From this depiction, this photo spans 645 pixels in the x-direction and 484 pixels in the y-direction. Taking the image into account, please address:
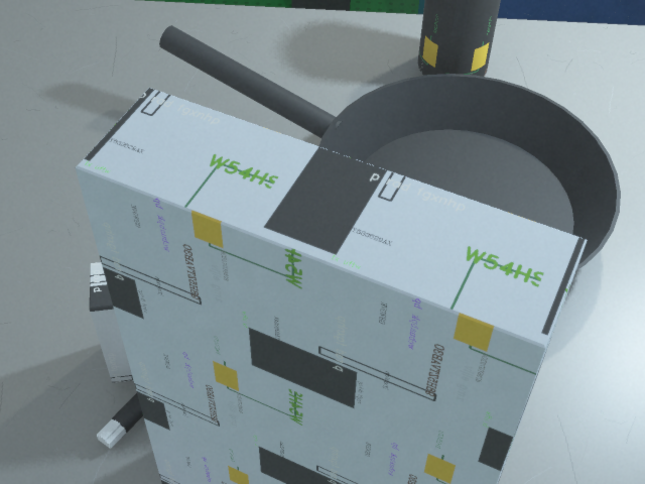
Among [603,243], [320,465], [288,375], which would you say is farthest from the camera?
[603,243]

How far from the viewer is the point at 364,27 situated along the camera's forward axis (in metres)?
0.913

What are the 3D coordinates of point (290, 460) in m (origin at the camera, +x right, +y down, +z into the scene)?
(-0.016, 0.113, 0.478)

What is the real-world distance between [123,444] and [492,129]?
16.28 inches

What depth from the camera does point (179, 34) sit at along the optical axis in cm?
78.5

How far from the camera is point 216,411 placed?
1.563 ft

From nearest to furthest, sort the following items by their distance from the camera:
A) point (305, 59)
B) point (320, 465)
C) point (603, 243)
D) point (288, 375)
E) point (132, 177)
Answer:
point (132, 177), point (288, 375), point (320, 465), point (603, 243), point (305, 59)

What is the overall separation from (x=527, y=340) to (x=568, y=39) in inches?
25.75

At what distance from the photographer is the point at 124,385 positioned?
649mm

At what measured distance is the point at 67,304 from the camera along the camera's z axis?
0.694 m

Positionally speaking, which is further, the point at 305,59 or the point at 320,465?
the point at 305,59

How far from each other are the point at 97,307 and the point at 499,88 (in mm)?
405

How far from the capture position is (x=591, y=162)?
751 mm

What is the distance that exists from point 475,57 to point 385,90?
9.9 centimetres

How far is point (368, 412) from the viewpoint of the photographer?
15.96 inches

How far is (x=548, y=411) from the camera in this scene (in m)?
0.640

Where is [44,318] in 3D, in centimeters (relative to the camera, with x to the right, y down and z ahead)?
(-20.6, 5.7, 68.5)

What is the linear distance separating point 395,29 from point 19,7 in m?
0.378

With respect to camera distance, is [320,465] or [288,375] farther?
[320,465]

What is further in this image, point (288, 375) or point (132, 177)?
point (288, 375)

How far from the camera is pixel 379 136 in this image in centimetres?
79.6

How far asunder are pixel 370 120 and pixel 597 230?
8.31 inches

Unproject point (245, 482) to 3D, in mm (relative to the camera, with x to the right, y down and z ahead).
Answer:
(-44, 138, 527)
